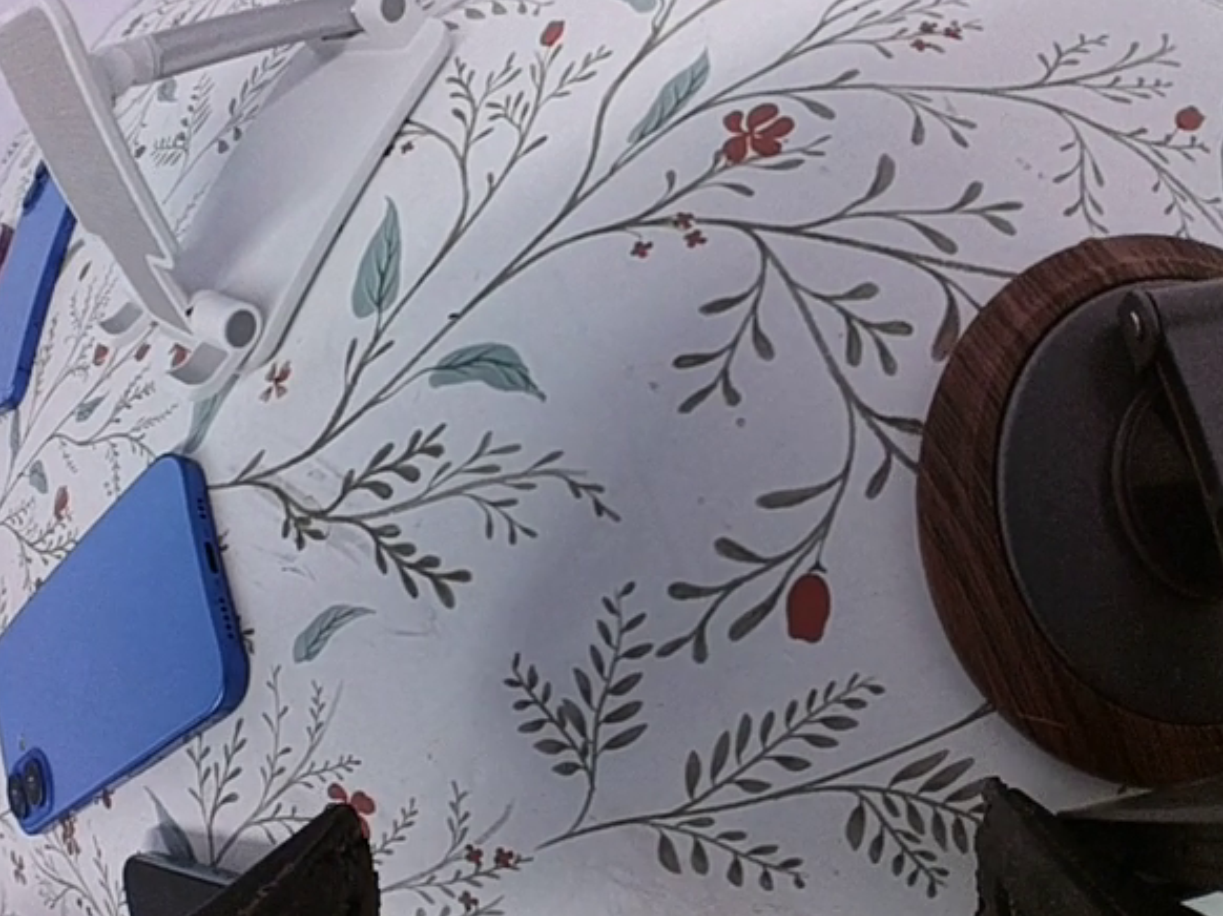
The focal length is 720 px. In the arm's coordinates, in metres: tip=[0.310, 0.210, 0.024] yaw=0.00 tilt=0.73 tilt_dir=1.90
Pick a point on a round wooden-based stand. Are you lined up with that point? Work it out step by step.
Round wooden-based stand: at (1026, 599)
Spot straight below the gripper: (704, 821)
Offset right in the image ≈ 0.052 m
Offset up in the image ≈ 0.033 m
Image right, in the arm's axes = (cos(yaw), sin(yaw)) = (cos(0.00), sin(0.00)) = (1.000, 0.000)
Image up, in the arm's axes = (-sin(yaw), cos(yaw)) = (0.000, 1.000)
Move = offset right · image right + offset up · image up = 0.052 · (1.000, 0.000) + 0.033 · (0.000, 1.000) = (0.052, 0.033) m
Target = tip + move = (0.310, 0.210) + (0.052, 0.033) = (0.362, 0.243) m
Distance to move = √(0.052² + 0.033²) = 0.062 m
Lined up (within 0.02 m)? 0.062 ≥ 0.02, so no
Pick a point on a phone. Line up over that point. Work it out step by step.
Phone: at (120, 658)
Spot straight below the gripper: (704, 821)
Offset right in the image ≈ -0.156 m
Offset up in the image ≈ 0.022 m
Image right, in the arm's axes = (cos(yaw), sin(yaw)) = (cos(0.00), sin(0.00)) = (1.000, 0.000)
Image up, in the arm's axes = (-sin(yaw), cos(yaw)) = (0.000, 1.000)
Move = offset right · image right + offset up · image up = -0.156 · (1.000, 0.000) + 0.022 · (0.000, 1.000) = (-0.156, 0.022) m
Target = tip + move = (0.310, 0.210) + (-0.156, 0.022) = (0.154, 0.232) m
Distance to move = √((-0.156)² + 0.022²) = 0.158 m
Already lined up (within 0.02 m)? 0.158 ≥ 0.02, so no
